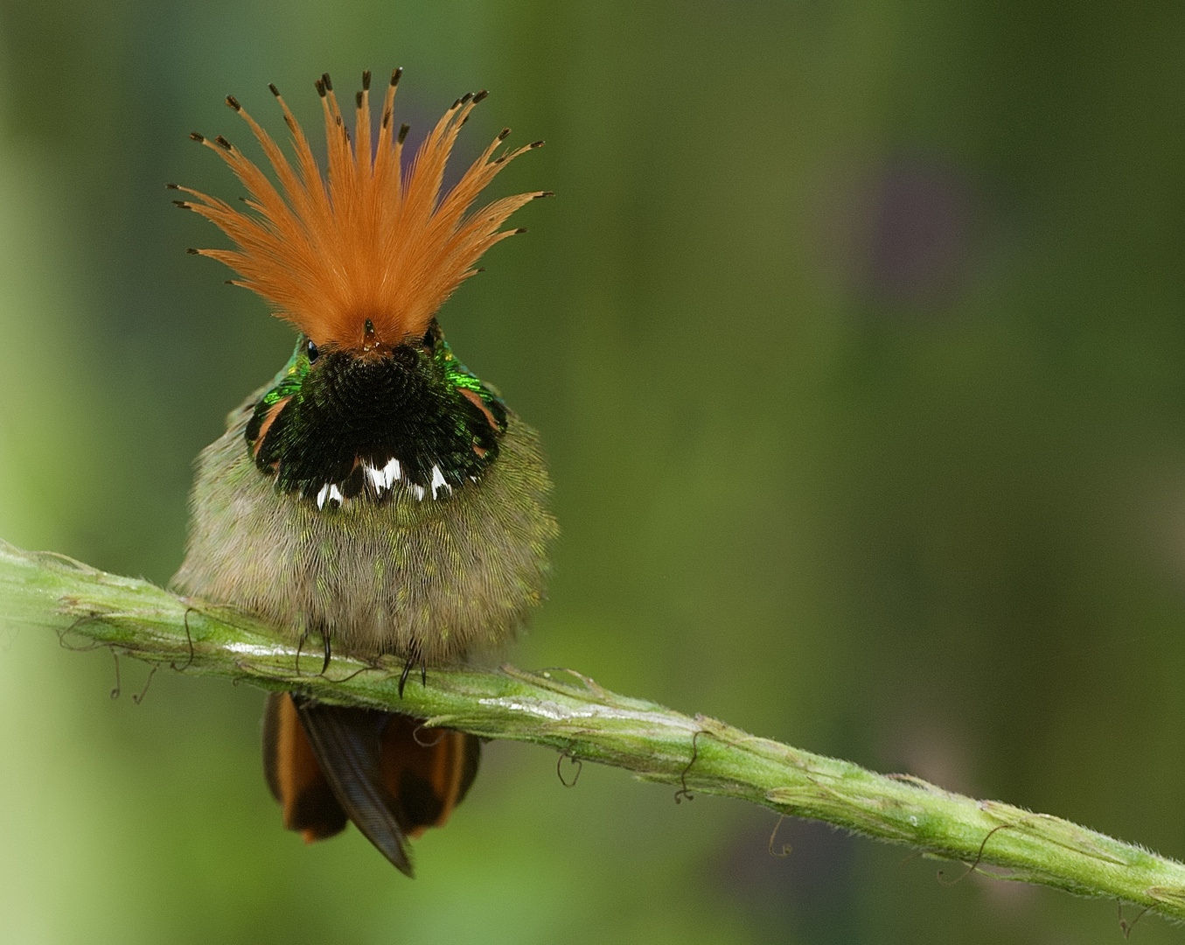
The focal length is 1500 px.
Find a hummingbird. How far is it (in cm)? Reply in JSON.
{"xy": [370, 454], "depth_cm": 12.2}
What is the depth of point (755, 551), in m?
0.158
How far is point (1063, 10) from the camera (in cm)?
14.5
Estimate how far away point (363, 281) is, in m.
0.118
